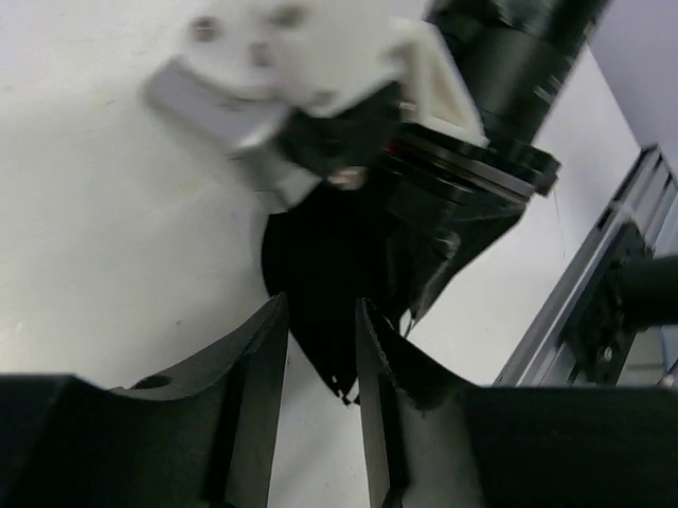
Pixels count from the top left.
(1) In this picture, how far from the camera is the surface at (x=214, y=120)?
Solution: 7.9 cm
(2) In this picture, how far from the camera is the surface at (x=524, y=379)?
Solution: 30.1 cm
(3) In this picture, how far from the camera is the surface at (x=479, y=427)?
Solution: 3.1 cm
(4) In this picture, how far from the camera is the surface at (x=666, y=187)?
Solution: 54.3 cm
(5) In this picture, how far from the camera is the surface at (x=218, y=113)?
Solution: 7.9 cm
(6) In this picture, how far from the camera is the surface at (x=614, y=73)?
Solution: 53.4 cm
